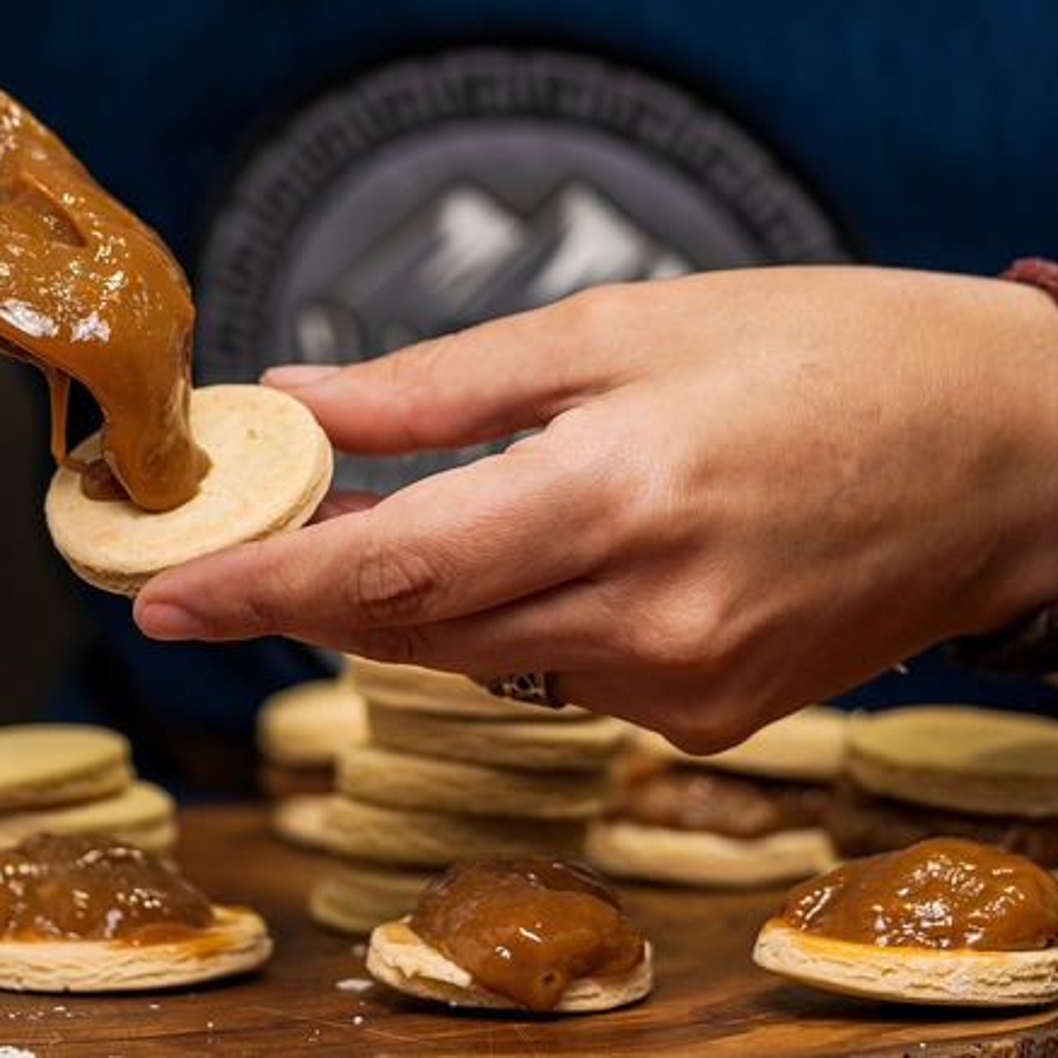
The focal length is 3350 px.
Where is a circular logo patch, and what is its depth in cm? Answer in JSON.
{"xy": [479, 213], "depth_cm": 79.5}
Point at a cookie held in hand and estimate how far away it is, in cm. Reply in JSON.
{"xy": [225, 498], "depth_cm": 58.9}
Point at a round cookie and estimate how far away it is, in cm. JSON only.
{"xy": [914, 969], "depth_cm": 55.9}
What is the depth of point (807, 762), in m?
0.709
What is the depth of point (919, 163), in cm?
77.7
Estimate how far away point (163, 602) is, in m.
0.559
